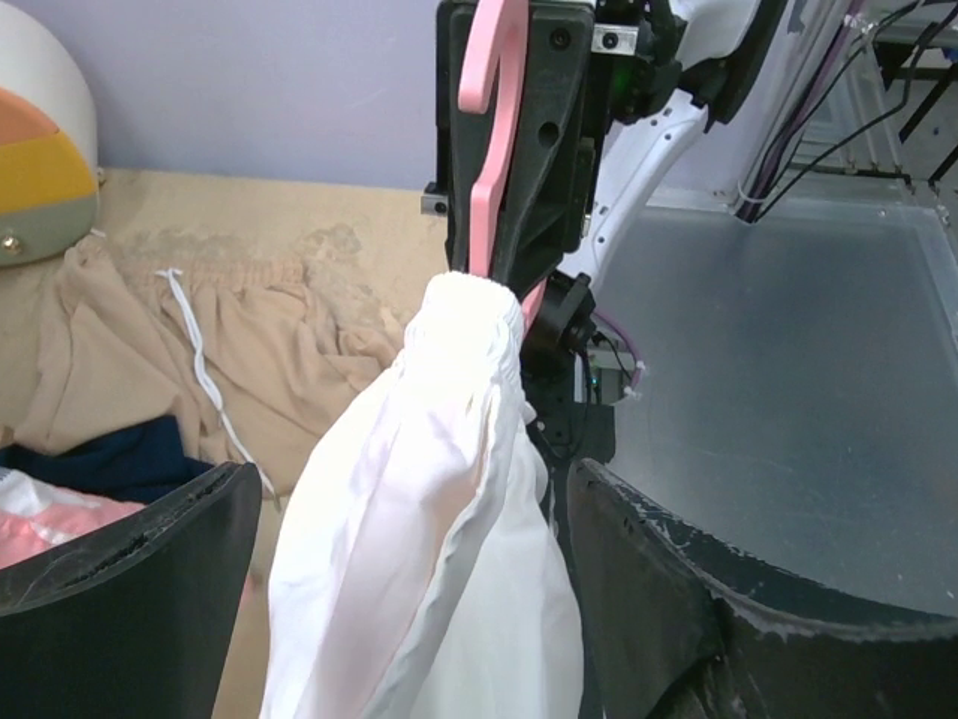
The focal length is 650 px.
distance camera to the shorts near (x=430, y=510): 16.9 centimetres
